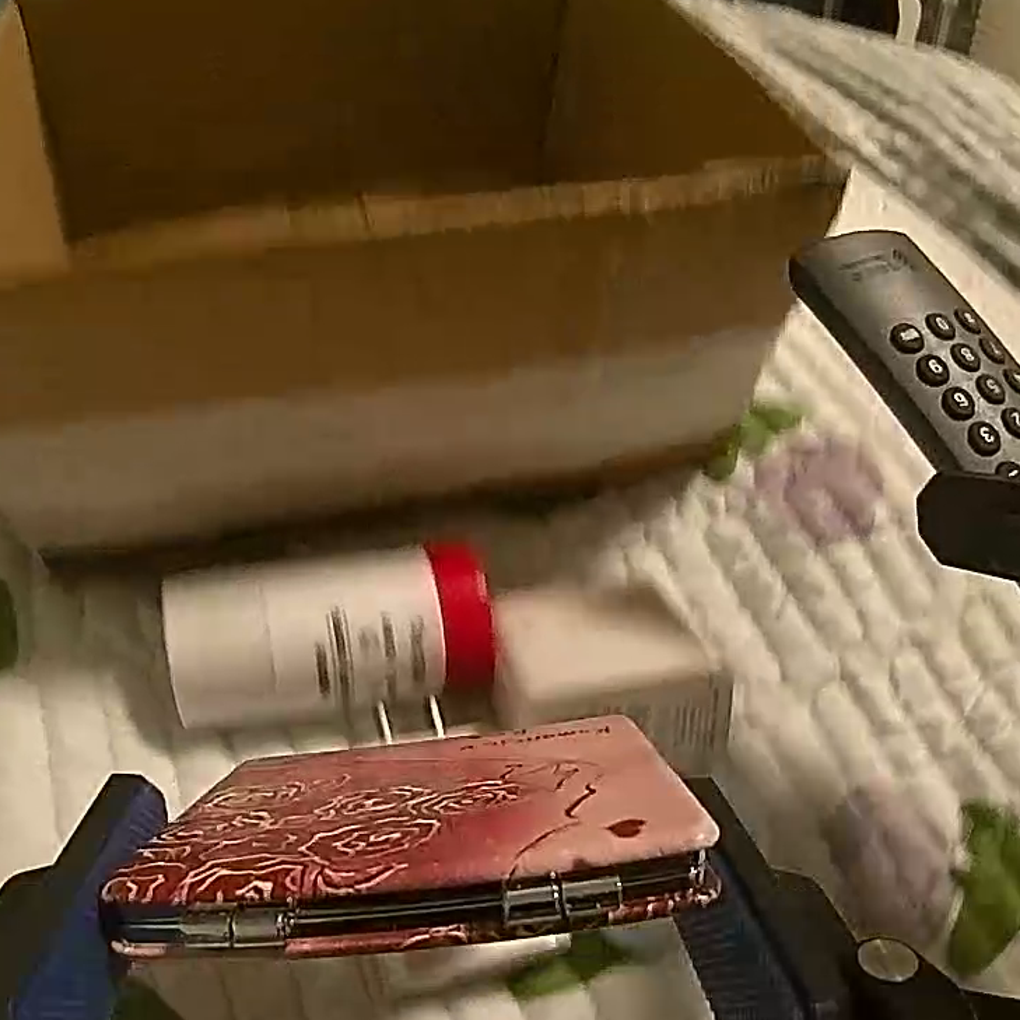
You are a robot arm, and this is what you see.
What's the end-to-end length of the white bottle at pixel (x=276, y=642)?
75 millimeters
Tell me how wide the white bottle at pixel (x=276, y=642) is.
36 millimeters
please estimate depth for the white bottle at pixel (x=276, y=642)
191 millimeters
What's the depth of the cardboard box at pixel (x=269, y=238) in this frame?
151 millimeters
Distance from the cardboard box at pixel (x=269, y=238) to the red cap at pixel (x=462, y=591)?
91 millimeters
